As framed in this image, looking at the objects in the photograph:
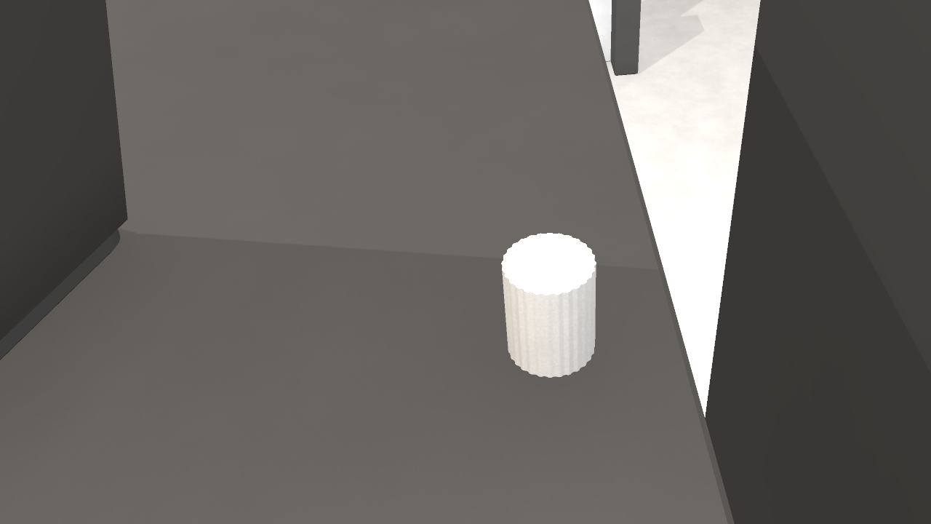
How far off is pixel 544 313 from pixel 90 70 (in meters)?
0.140

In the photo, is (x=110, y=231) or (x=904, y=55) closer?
(x=110, y=231)

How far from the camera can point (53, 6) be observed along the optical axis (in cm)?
22.9

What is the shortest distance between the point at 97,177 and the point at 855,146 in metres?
0.430

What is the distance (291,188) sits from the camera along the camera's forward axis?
327mm

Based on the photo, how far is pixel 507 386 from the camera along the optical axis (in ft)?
0.820

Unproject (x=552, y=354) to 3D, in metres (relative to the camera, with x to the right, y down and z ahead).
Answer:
(0.023, 0.024, 0.246)

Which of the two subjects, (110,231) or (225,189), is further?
(225,189)

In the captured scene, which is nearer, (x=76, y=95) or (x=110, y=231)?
(x=76, y=95)

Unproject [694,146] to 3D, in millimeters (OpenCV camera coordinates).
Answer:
(449, -226, 1829)

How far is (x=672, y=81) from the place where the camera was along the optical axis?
201.8 cm

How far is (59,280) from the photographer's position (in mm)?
285

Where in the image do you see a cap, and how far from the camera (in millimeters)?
(550, 303), 233 millimeters

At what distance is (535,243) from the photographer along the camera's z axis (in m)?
0.246

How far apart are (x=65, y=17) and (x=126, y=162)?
0.391 ft

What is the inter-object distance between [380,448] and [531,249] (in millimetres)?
65

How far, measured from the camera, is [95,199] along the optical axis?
0.933 feet

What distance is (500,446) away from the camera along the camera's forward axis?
0.772 ft
